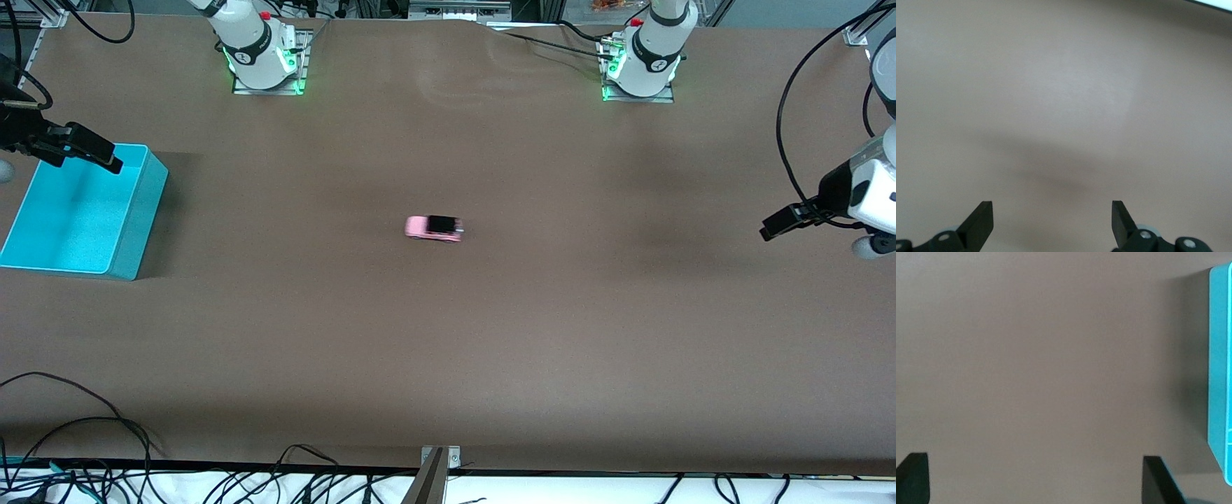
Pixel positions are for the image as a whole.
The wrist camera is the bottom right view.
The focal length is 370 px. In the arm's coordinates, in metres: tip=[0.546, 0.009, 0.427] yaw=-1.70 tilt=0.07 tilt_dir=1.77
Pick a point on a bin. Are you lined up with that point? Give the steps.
Bin: at (1217, 366)
Going straight down, the gripper lands at: (1070, 329)
Gap right in the picture ≈ 0.217 m
Gap up in the picture ≈ -0.048 m
Picture right, in the arm's axes = (cos(yaw), sin(yaw)) = (cos(-1.70), sin(-1.70)) = (-0.129, -0.992)
Picture up, in the arm's axes = (-sin(yaw), cos(yaw)) = (0.992, -0.129)
Move = gap right × picture right + gap up × picture up = 0.217 × (-0.129, -0.992) + (-0.048) × (0.992, -0.129) = (-0.076, -0.209) m
New position = tip + move = (0.546, 0.009) + (-0.076, -0.209) = (0.470, -0.200) m
Distance to move = √((-0.076)² + (-0.209)²) = 0.222 m
Lined up (within 0.02 m)? 0.222 ≥ 0.02, so no
